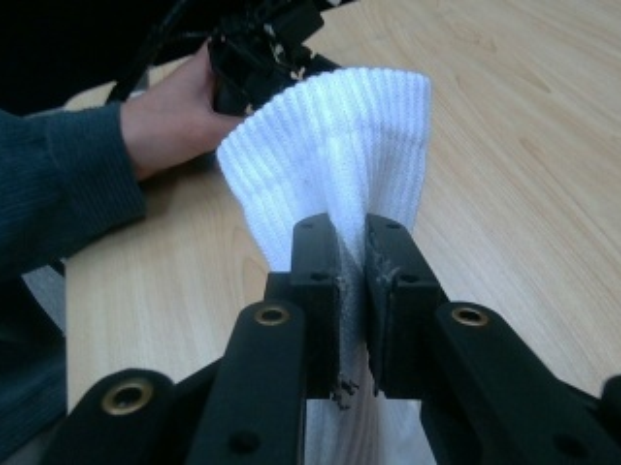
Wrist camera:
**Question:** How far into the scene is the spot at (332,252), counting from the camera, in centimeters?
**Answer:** Approximately 8.7 centimeters.

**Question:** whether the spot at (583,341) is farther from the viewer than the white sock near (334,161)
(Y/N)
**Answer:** Y

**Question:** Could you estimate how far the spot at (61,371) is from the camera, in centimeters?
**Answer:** Maybe 30.6 centimeters.

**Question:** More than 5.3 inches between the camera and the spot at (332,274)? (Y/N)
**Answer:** N

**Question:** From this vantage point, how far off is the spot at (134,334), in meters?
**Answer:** Maybe 0.263 meters.

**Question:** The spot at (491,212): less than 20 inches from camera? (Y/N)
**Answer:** Y

